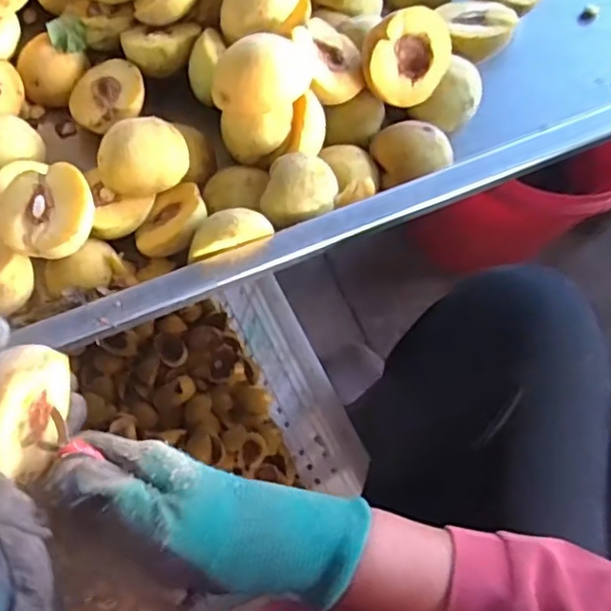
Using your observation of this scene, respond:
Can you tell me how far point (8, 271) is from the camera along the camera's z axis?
409 millimetres

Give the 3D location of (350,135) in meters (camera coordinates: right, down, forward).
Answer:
(0.028, -0.138, 0.556)

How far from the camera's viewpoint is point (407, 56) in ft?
1.76

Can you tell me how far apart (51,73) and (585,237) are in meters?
0.91

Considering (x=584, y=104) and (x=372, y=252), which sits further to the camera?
(x=372, y=252)

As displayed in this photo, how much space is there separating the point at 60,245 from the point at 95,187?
77 millimetres

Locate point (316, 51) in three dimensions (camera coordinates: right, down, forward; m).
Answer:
(0.001, -0.195, 0.521)

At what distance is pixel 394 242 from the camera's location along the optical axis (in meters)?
0.97

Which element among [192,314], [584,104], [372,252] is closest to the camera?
[584,104]

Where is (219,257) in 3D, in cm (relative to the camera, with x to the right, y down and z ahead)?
(-6.5, -3.3, 45.5)

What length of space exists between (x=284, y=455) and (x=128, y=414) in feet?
0.63

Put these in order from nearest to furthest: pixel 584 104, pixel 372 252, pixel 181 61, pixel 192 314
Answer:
pixel 181 61 → pixel 584 104 → pixel 192 314 → pixel 372 252

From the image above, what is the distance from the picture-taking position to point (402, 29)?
523 mm

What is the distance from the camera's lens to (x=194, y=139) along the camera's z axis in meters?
0.51

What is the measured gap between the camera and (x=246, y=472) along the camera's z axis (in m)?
0.73

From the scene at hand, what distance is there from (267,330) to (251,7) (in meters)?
0.30

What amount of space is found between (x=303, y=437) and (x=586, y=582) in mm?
396

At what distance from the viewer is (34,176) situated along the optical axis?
1.422ft

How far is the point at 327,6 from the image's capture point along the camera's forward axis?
0.60 m

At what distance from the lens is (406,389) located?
539 mm

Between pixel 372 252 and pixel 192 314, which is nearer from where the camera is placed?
pixel 192 314

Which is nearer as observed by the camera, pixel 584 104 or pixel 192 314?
pixel 584 104

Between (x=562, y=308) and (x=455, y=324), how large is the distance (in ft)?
0.22
